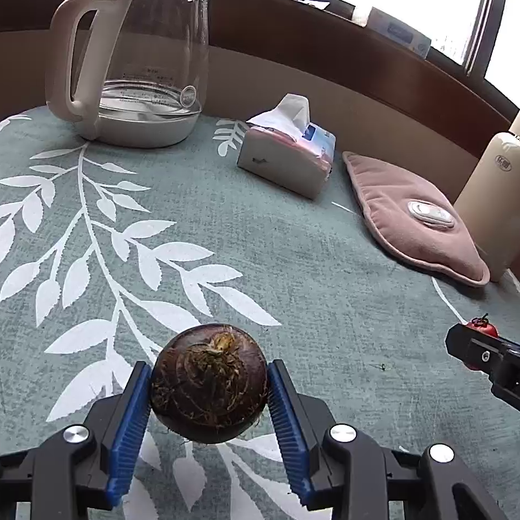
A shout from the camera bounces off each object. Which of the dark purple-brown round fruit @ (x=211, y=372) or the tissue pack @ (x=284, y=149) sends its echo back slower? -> the tissue pack
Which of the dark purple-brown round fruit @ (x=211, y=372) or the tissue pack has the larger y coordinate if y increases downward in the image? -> the dark purple-brown round fruit
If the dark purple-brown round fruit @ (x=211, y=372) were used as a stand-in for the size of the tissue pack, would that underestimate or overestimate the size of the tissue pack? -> underestimate
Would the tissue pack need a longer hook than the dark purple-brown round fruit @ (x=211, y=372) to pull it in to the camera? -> yes
